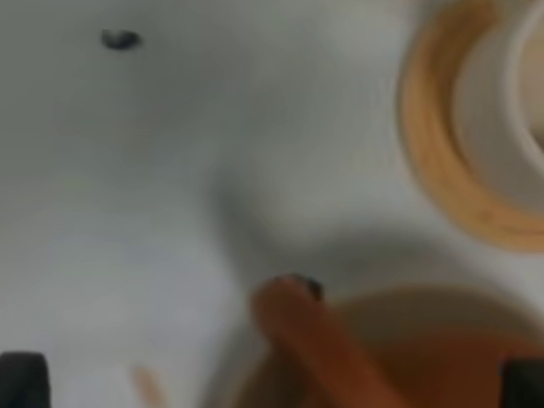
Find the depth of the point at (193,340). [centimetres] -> 26.9 centimetres.
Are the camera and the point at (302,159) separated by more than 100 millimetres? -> Yes.
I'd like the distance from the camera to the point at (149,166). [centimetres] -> 27.5 centimetres.
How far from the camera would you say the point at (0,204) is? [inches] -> 10.6 inches.
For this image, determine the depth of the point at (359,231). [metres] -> 0.280 metres.
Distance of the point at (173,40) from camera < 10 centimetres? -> No.
